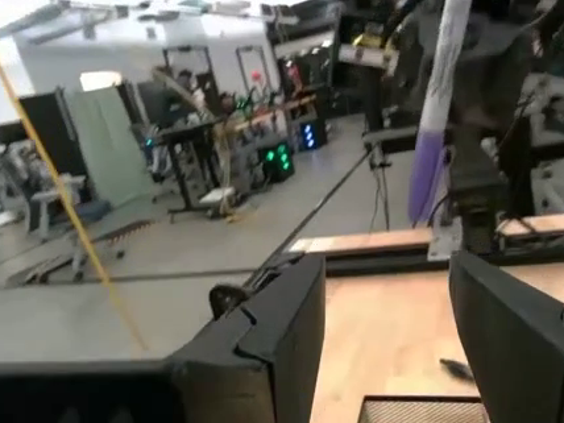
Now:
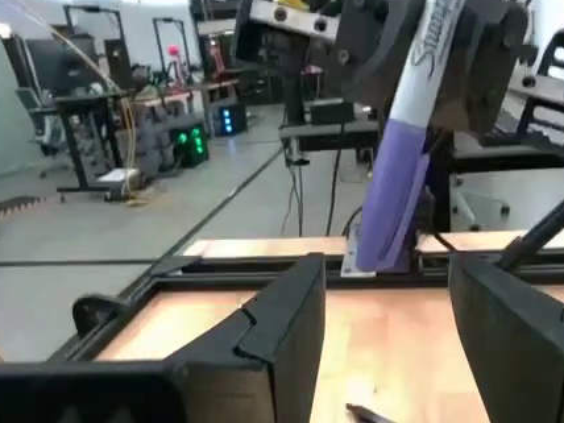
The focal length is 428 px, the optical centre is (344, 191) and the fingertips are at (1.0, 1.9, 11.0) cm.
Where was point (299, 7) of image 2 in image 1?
[372, 44]
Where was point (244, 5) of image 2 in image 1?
[334, 50]
